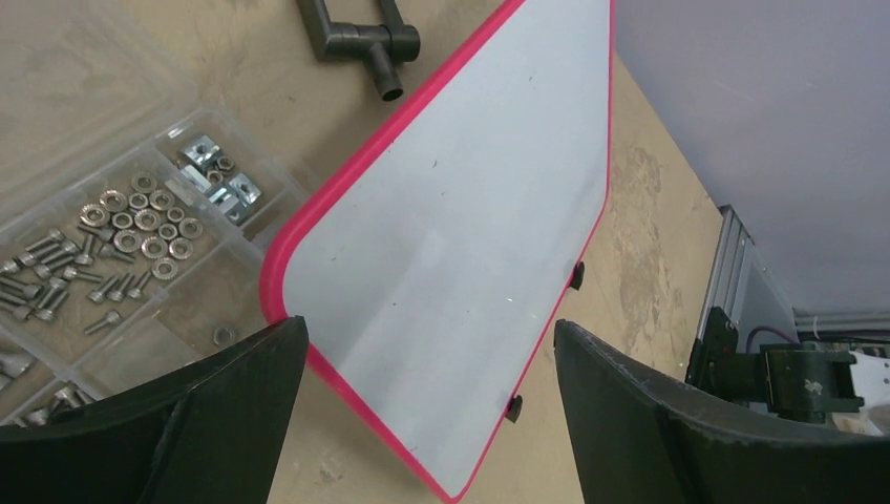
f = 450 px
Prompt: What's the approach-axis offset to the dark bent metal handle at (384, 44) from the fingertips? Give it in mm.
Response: Around 293 mm.

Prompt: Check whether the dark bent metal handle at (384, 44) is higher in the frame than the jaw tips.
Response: Yes.

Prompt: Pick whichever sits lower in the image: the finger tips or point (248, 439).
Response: Point (248, 439).

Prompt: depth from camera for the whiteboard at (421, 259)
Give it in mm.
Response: Around 212 mm.

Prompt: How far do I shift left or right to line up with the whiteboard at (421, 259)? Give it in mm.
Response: Left by 6 mm.

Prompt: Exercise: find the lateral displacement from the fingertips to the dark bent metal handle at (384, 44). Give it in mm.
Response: Left by 46 mm.

